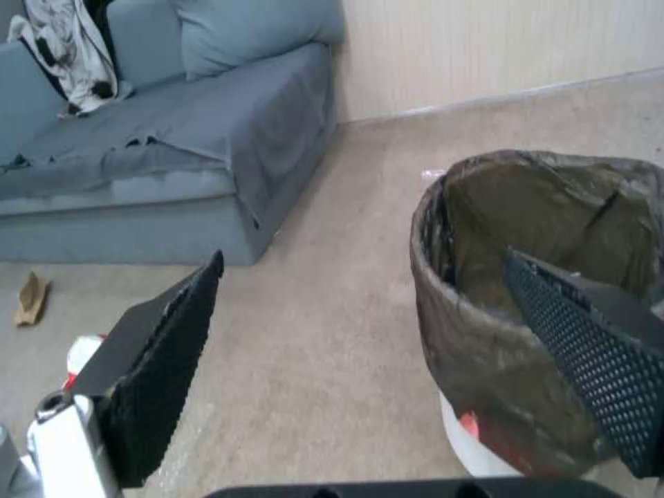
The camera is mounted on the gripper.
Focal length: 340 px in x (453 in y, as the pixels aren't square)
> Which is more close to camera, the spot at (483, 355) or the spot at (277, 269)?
The spot at (483, 355).
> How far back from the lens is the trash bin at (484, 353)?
About 32.6 centimeters.
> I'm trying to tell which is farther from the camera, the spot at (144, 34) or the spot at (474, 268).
The spot at (144, 34).
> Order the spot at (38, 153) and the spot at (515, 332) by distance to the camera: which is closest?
The spot at (515, 332).
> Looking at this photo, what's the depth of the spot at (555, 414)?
About 30.6 centimeters.
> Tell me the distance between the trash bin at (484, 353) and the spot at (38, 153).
About 141.6 centimeters.
